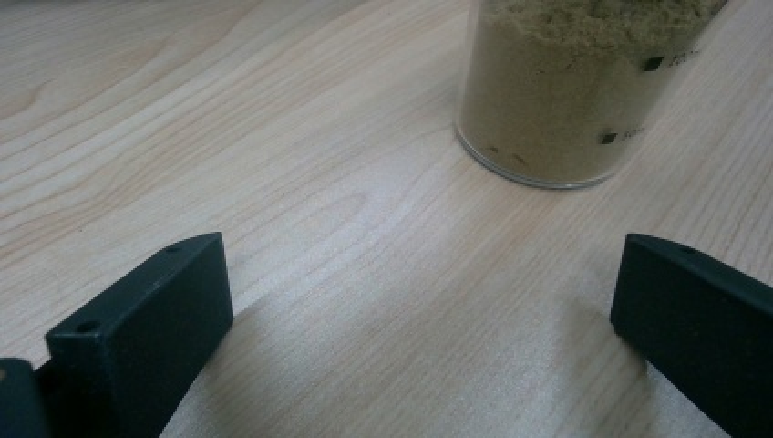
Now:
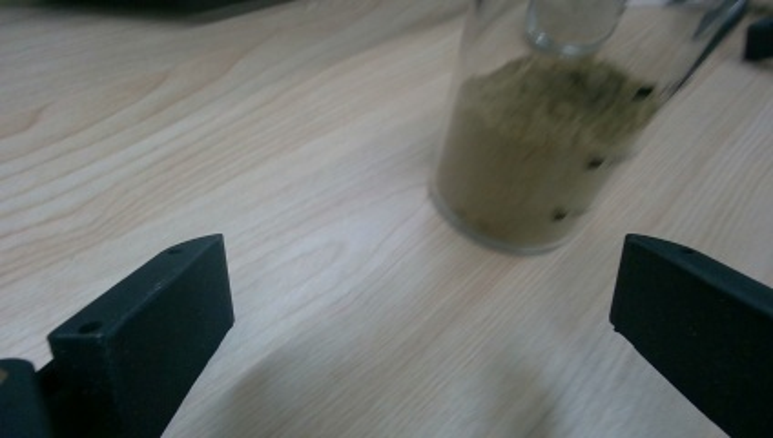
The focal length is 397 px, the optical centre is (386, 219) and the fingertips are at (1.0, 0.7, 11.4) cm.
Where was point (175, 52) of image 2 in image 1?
[172, 19]
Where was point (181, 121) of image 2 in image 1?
[183, 86]
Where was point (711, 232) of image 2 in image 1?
out of view
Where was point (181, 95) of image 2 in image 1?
[181, 61]
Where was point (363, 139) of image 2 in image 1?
[378, 86]
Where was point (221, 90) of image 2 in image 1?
[222, 52]
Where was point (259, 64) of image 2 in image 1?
[260, 23]
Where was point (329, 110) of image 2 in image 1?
[338, 61]
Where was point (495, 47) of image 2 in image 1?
out of view
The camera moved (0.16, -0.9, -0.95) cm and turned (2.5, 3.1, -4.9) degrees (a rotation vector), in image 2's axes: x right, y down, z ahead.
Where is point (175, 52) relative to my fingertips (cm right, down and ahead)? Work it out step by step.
Same point in image 1: (172, 19)
Lens distortion: small
With the camera's turn undone = (172, 19) rotated by (-2.5, -3.1, 4.9) degrees = (166, 16)
Shift in y = 16 - 52 = -36 px
Pixels from centre = 16 - 219 = -203 px
Depth = (focal length * move down - pixels from centre * move ahead) / shift = (397 * (-0.9) - (-203) * (-0.95)) / (-36) = (-357.3 - 192.85) / (-36) = -550.15 / (-36) = 15.3 cm
Right of the camera = (x - centre x) * depth / focal length = (175 - 386) * 15.3 / 397 = -8.1 cm
Down from the camera = (y - centre y) * depth / focal length = (52 - 219) * 15.3 / 397 = -6.4 cm
Offset = (right, down, depth) - fingertips = (-8.1, -6.4, 15.3) - (1.0, 0.7, 11.4) = (-9.1, -7.1, 3.9) cm
If I closed now, would that point be between the fingertips? no
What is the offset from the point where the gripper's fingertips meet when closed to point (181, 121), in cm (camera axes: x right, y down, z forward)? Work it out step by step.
Same point in image 1: (183, 86)
Lens distortion: small
With the camera's turn undone = (183, 86) rotated by (-2.5, -3.1, 4.9) degrees = (170, 84)
Shift in y = 84 - 121 = -37 px
Pixels from centre = 84 - 219 = -135 px
Depth = (focal length * move down - pixels from centre * move ahead) / shift = (397 * (-0.9) - (-135) * (-0.95)) / (-37) = (-357.3 - 128.25) / (-37) = -485.55 / (-37) = 13.1 cm
Right of the camera = (x - centre x) * depth / focal length = (181 - 386) * 13.1 / 397 = -6.8 cm
Down from the camera = (y - centre y) * depth / focal length = (121 - 219) * 13.1 / 397 = -3.2 cm
Offset = (right, down, depth) - fingertips = (-6.8, -3.2, 13.1) - (1.0, 0.7, 11.4) = (-7.8, -3.9, 1.7) cm
If I closed now, would that point be between the fingertips? no
